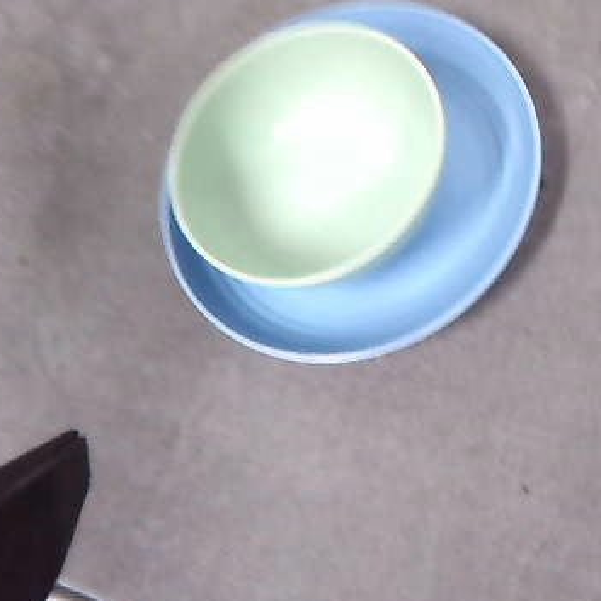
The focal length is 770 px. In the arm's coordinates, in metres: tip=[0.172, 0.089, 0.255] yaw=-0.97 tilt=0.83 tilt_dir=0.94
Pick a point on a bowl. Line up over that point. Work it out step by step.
Bowl: at (305, 154)
Spot straight below the gripper: (555, 545)
Error right in the image ≈ -0.113 m
Error up in the image ≈ 0.200 m
Image right, in the arm's axes = (cos(yaw), sin(yaw)) = (cos(-0.97), sin(-0.97)) = (0.565, -0.825)
Image up, in the arm's axes = (-sin(yaw), cos(yaw)) = (0.825, 0.565)
Move = error right × image right + error up × image up = -0.113 × (0.565, -0.825) + 0.200 × (0.825, 0.565) = (0.101, 0.206) m
New position = tip + move = (0.172, 0.089) + (0.101, 0.206) = (0.273, 0.295) m
Distance to move = √(0.101² + 0.206²) = 0.229 m
Lined up before moving (within 0.02 m)? 0.229 ≥ 0.02, so no
